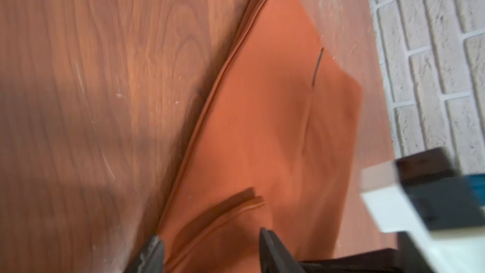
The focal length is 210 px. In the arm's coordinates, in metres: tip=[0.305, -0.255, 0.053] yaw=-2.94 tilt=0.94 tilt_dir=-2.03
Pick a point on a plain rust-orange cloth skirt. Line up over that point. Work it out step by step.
Plain rust-orange cloth skirt: at (265, 171)
Going straight down, the gripper lands at: (172, 221)
Error right in the image ~ 0.078 m
Error up in the image ~ 0.026 m
Image right, in the arm's axes = (cos(yaw), sin(yaw)) = (cos(-2.94), sin(-2.94)) = (-0.980, -0.200)
Image up, in the arm's axes = (-sin(yaw), cos(yaw)) = (0.200, -0.980)
Move = error right * image right + error up * image up = 0.078 * (-0.980, -0.200) + 0.026 * (0.200, -0.980) = (-0.071, -0.041) m
New position = tip + move = (0.305, -0.255) + (-0.071, -0.041) = (0.234, -0.296) m
Length of the move = sqrt((-0.071)**2 + (-0.041)**2) = 0.082 m
Lined up before the move (within 0.02 m)? 0.082 >= 0.02, so no
